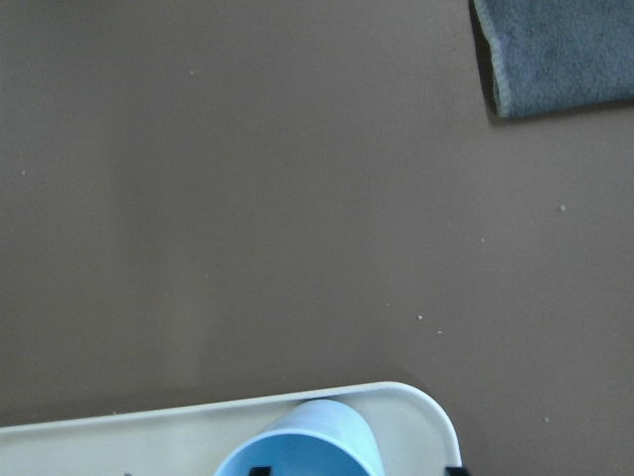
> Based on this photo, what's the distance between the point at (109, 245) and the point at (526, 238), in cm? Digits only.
24.7
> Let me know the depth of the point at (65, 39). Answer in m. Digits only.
0.304
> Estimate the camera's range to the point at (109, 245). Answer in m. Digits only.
0.288
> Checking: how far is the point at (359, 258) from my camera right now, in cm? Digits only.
26.2
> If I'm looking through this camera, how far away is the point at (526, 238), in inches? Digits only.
9.8
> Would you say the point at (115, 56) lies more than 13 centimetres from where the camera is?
Yes.
